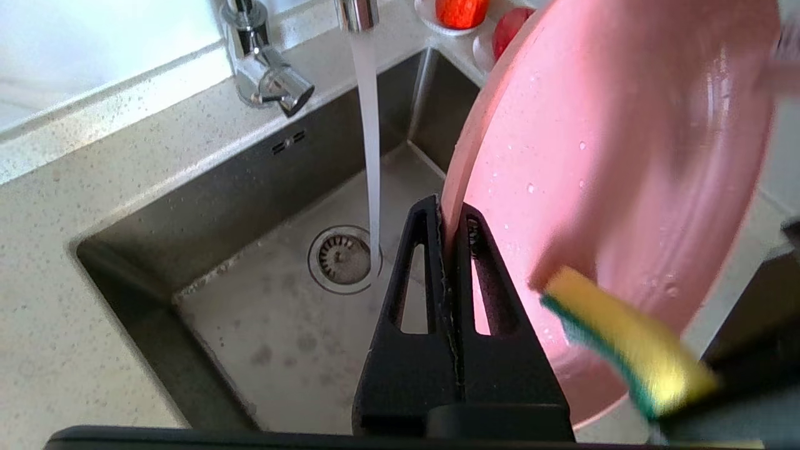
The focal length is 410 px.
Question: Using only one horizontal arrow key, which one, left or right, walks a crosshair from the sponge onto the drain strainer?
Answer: left

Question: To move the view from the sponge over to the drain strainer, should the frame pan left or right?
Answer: left

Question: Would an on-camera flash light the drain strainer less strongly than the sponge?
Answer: yes

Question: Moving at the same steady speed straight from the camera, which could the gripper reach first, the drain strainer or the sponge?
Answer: the sponge

